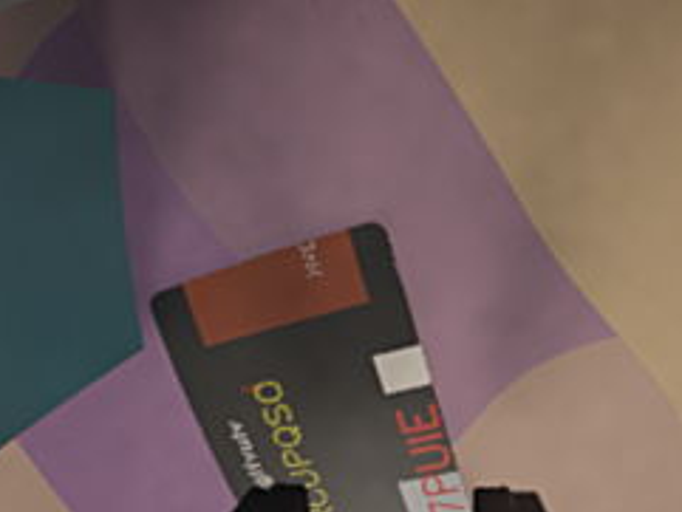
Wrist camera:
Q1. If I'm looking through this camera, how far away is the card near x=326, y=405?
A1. Somewhere near 0.099 metres.

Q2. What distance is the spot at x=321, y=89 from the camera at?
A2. About 0.090 metres from the camera.

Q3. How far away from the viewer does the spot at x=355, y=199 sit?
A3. About 0.092 metres from the camera.

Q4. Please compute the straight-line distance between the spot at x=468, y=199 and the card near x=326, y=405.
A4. It's about 0.049 metres.

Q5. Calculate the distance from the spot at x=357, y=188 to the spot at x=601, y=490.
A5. It comes to 0.081 metres.

